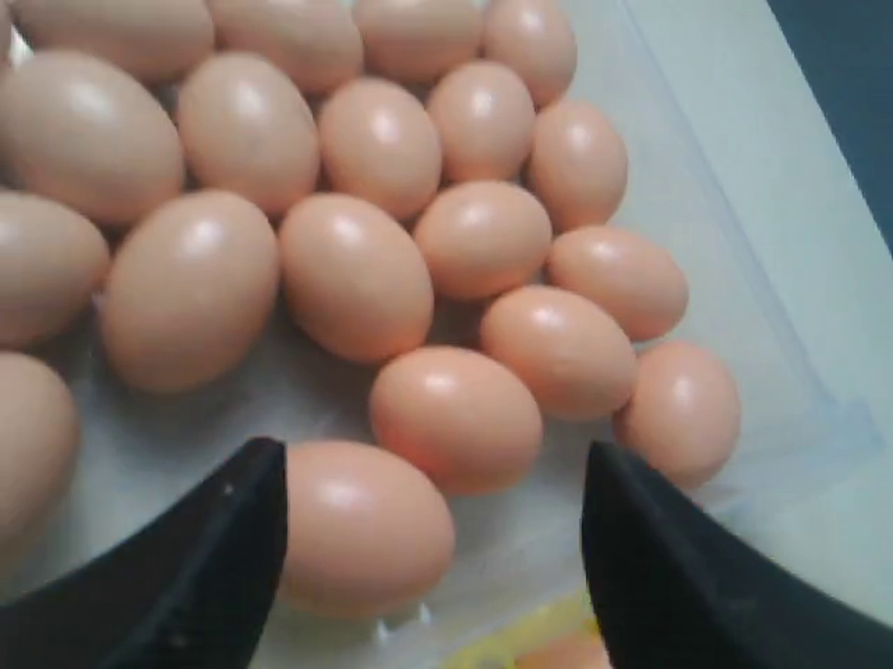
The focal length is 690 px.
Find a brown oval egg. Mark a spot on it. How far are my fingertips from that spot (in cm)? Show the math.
Where the fingertips would meet: pixel (441, 488), depth ~ 12.0 cm
Brown oval egg: pixel (482, 236), depth ~ 22.8 cm
Ahead = object depth - fingertip depth = 22.8 - 12.0 = 10.8 cm
Right of the fingertips ~ 1.3 cm
Down from the fingertips ~ -5.5 cm
Distance = sqrt(ahead**2 + right**2 + down**2) = sqrt(10.8**2 + 1.3**2 + (-5.5)**2) = 12.2 cm
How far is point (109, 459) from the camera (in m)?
0.191
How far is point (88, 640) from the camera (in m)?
0.061
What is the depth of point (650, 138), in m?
0.281
